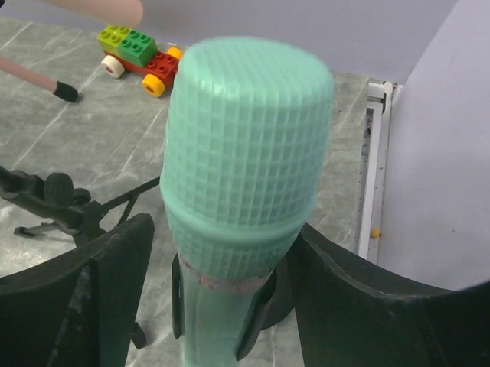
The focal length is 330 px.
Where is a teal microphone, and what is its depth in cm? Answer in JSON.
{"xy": [246, 146], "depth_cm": 6.6}
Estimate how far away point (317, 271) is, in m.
0.09
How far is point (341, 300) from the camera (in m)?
0.07
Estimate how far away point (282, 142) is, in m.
0.07
